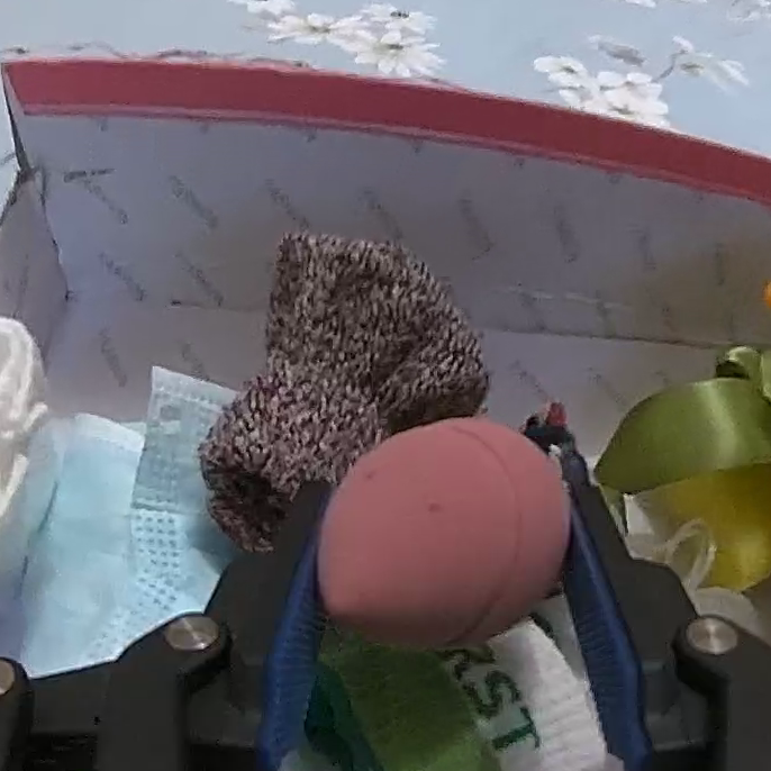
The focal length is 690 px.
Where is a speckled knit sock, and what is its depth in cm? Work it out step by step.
Pixel: (350, 362)
Edges: (204, 439), (441, 283)
Size in pixels = sqrt((441 - 204)**2 + (439 - 283)**2) = 284 px
True size ~ 6.0 cm
Distance = focal length * true size / size in pixels = 690 * 6.0 / 284 = 14.6 cm
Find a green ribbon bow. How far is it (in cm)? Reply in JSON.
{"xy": [720, 429], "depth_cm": 16.5}
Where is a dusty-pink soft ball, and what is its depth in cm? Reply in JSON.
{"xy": [445, 531], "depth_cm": 9.3}
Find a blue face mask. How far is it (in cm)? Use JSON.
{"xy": [102, 525], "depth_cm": 13.1}
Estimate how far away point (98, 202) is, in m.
0.173
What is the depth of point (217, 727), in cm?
6.6
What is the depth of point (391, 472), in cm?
10.0
